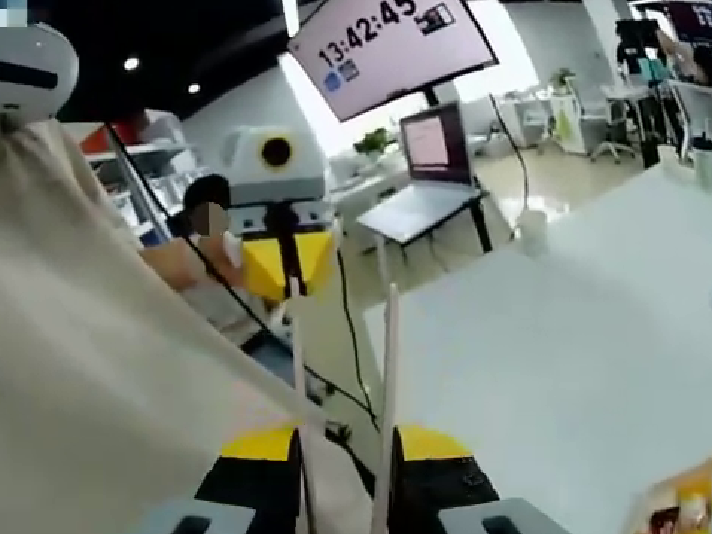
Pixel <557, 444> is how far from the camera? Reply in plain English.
The camera is 27.5 cm from pixel <557, 444>.
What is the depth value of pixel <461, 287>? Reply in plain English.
It's 64.5 cm away.
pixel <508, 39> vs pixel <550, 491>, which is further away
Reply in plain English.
Pixel <508, 39> lies farther out.
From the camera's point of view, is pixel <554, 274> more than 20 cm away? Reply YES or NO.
YES
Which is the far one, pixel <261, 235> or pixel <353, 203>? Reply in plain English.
Farther: pixel <353, 203>
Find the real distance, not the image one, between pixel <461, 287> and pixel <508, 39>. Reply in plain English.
Just about 531.9 cm.
